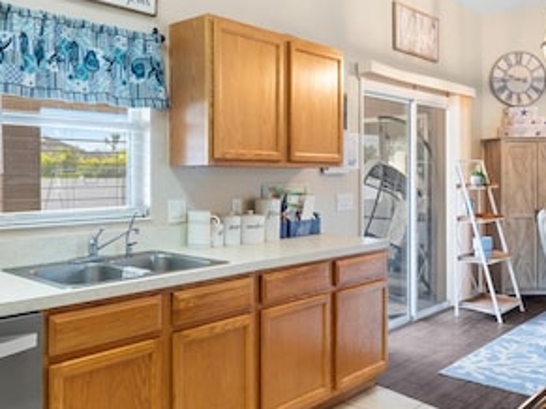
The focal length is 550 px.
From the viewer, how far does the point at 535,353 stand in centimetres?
449

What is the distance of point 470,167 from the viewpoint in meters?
6.13

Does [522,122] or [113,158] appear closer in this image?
[113,158]

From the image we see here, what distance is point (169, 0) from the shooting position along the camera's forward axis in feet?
9.92

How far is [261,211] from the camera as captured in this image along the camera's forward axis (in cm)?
356

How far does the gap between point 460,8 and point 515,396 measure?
13.5 ft

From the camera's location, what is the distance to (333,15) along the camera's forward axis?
4212mm

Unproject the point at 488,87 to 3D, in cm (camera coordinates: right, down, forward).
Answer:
(238, -133, 651)

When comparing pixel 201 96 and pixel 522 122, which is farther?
pixel 522 122

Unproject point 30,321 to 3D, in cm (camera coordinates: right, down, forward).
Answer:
(-82, 40, 181)

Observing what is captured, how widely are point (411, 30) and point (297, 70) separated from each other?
2167 millimetres

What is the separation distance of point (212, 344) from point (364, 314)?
1.27 m

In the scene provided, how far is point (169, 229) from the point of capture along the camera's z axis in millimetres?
3066

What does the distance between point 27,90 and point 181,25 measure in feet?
3.20

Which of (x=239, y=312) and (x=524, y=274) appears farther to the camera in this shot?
(x=524, y=274)

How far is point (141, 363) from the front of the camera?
2194 mm

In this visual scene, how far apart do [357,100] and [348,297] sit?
1793 millimetres

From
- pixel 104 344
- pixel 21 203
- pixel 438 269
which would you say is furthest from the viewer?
pixel 438 269

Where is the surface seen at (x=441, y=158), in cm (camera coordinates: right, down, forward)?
(166, -47, 578)

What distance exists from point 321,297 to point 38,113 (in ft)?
5.80

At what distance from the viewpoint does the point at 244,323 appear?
104 inches

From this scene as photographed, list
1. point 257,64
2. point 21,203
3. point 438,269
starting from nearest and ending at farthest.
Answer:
point 21,203
point 257,64
point 438,269

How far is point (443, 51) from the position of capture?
5.74m
